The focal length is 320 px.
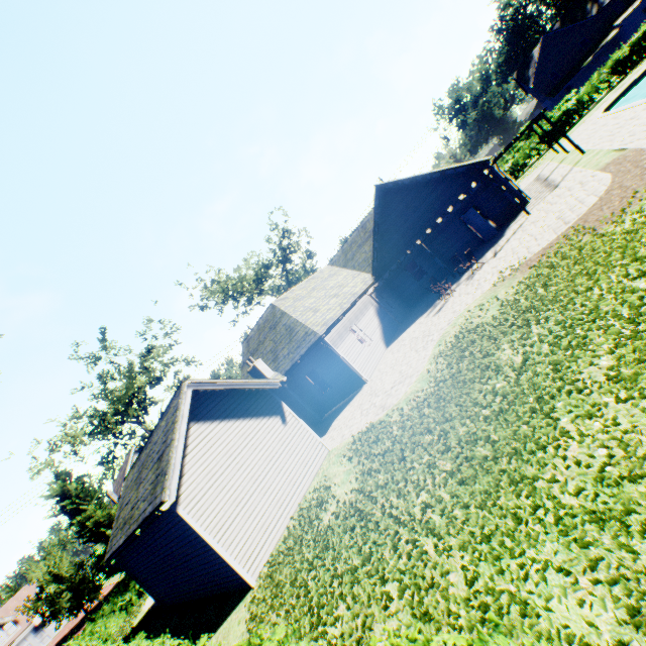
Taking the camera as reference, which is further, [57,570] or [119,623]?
[57,570]

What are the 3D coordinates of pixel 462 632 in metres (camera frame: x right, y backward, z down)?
(1.57, -3.62, 3.47)

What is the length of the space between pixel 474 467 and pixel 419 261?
63.8ft

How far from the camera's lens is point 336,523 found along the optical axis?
782cm

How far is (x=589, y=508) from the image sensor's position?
3480mm

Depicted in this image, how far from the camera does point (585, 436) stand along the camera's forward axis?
4242 mm

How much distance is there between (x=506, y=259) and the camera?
13680mm

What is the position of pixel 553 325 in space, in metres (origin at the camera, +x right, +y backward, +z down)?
(4.90, -6.87, 0.05)

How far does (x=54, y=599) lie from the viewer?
2052 centimetres

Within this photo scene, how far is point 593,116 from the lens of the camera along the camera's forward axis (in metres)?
24.7

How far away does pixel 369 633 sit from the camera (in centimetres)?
462

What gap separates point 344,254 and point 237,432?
71.2 ft

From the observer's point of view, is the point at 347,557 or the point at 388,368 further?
the point at 388,368

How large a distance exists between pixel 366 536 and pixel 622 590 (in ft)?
14.4

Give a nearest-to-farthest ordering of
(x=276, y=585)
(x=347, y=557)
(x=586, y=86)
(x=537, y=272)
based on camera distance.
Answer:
(x=347, y=557) < (x=276, y=585) < (x=537, y=272) < (x=586, y=86)

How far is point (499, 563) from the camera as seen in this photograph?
383 centimetres

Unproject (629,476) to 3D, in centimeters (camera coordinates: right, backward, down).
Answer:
(323, -340, 162)

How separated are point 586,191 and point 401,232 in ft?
38.3

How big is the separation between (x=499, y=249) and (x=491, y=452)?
13522 millimetres

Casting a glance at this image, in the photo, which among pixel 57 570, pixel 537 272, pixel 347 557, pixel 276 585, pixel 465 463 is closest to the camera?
pixel 465 463

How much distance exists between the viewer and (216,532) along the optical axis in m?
9.23

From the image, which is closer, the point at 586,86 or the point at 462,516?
the point at 462,516

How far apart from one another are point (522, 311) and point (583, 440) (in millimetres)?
4968
